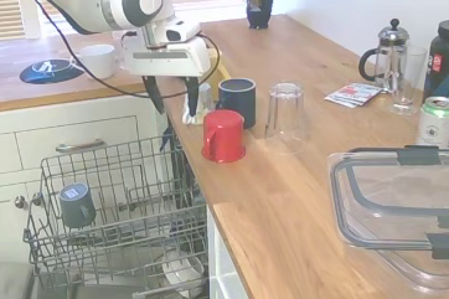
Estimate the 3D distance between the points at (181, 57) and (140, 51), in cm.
10.3
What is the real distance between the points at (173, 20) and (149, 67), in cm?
12.2
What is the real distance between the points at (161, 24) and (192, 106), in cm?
19.0
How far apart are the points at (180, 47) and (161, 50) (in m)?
0.05
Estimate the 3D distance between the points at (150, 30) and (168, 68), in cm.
9.5
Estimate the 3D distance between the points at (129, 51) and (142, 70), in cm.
4.8
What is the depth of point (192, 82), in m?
1.01
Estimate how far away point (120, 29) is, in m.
0.89
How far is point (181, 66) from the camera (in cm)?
98.3
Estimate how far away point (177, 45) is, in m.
0.95
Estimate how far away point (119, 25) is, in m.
0.87
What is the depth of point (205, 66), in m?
0.97
